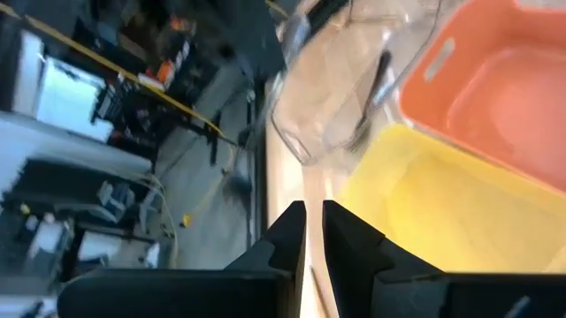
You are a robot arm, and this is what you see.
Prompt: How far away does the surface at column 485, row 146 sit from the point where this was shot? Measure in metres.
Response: About 0.295m

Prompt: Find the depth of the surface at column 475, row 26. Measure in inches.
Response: About 11.3in

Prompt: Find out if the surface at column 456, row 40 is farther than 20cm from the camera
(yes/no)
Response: Yes

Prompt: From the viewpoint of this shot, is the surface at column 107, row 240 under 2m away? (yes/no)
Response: No

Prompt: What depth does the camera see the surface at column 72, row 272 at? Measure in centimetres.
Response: About 266.4cm

